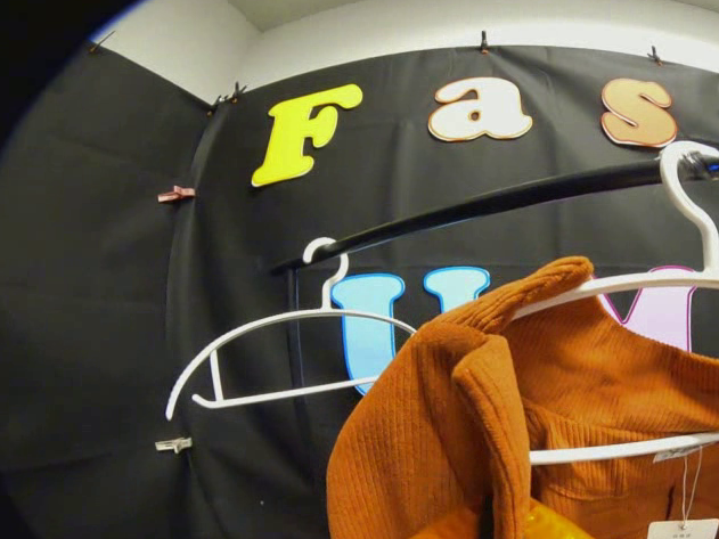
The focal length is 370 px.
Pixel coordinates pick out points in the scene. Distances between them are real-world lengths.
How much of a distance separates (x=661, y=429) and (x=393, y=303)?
2.030 ft

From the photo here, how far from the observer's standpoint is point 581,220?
2.054 ft

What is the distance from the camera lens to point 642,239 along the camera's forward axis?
57.1 cm

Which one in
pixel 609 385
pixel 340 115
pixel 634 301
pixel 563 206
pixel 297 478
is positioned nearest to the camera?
pixel 609 385

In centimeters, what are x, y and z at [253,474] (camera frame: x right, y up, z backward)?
(-33.9, -56.9, -80.6)

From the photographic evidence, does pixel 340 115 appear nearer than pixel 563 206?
No

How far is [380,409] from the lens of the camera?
0.138 meters

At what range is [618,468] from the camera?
5.07 inches

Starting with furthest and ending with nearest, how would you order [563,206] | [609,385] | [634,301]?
[563,206]
[634,301]
[609,385]

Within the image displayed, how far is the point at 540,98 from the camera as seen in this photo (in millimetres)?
715

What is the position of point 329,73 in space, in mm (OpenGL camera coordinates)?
(-155, 655, -945)

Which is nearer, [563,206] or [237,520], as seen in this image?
[563,206]

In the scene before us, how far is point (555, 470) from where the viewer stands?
0.139 meters

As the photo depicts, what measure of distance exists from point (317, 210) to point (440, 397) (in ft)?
2.483

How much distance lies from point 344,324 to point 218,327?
368 mm

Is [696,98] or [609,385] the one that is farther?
[696,98]

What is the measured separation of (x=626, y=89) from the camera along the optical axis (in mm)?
640

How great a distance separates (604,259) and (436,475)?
664 mm

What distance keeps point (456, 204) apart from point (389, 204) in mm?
517

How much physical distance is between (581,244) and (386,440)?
0.659 meters

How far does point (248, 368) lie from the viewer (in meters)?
0.842

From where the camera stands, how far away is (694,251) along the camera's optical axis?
0.520 meters

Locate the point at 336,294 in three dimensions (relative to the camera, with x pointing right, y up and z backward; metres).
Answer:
(-0.049, -0.058, -0.776)
